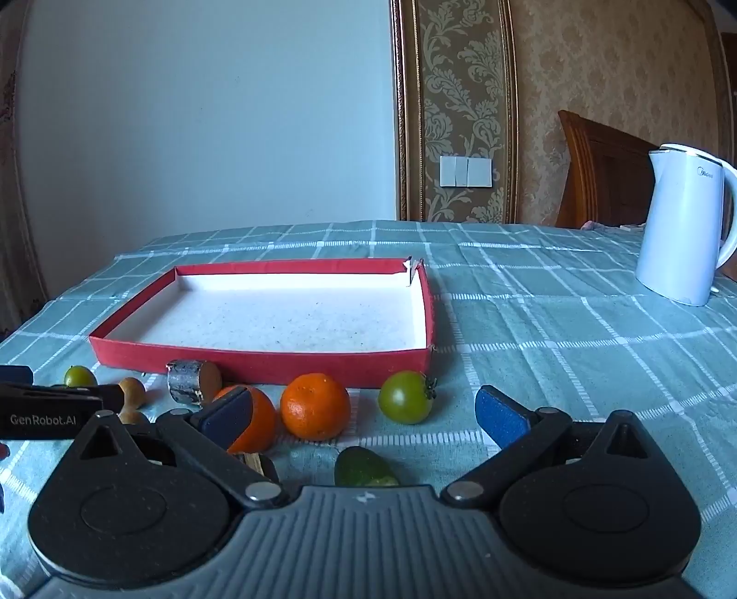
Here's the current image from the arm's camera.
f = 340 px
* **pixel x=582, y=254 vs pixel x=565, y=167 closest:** pixel x=582, y=254
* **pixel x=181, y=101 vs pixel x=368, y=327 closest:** pixel x=368, y=327
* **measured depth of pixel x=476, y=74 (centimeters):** 80.0
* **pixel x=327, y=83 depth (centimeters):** 80.4
